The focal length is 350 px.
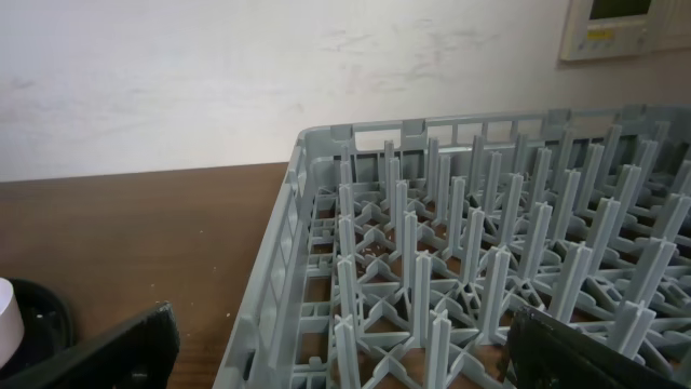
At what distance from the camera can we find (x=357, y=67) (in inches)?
22.01

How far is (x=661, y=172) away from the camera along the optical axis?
46.1 cm

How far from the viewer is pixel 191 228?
471 mm

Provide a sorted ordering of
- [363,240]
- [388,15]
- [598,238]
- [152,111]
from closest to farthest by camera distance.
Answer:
[598,238] → [363,240] → [388,15] → [152,111]

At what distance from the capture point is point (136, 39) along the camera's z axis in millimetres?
544

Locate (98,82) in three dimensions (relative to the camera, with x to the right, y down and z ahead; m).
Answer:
(-0.403, -0.183, 0.574)

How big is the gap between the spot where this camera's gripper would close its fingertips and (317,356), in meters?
0.203

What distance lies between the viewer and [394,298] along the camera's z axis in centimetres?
30.5

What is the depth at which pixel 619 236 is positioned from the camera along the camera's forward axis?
14.52 inches

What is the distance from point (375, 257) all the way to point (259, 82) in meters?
0.371

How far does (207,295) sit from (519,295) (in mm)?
296

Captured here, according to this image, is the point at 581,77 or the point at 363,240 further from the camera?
the point at 581,77

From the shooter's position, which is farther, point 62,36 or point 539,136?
point 62,36

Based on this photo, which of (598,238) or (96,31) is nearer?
(598,238)

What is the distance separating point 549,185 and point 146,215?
554 millimetres

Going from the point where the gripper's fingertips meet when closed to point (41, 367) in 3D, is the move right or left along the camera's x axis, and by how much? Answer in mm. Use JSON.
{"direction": "left", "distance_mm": 51}

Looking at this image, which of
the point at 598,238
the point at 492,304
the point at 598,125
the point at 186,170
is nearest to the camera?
the point at 492,304

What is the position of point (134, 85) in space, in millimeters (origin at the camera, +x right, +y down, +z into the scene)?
(-344, -178, 576)

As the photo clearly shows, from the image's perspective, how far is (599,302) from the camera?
289 mm

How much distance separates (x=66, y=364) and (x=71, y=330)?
1.121 ft

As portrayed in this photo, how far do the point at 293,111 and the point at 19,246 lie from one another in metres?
0.425

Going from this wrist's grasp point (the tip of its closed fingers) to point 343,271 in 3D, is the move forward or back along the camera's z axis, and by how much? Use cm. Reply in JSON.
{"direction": "forward", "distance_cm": 14.8}

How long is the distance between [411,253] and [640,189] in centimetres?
34.4

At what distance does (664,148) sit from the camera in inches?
17.83

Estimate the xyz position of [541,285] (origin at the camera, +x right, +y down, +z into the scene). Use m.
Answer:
(0.174, 0.081, 0.305)

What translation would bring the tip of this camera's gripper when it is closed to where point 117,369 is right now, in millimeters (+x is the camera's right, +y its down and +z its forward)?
(-46, 1, -24)

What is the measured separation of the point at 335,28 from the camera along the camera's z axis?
53.4 centimetres
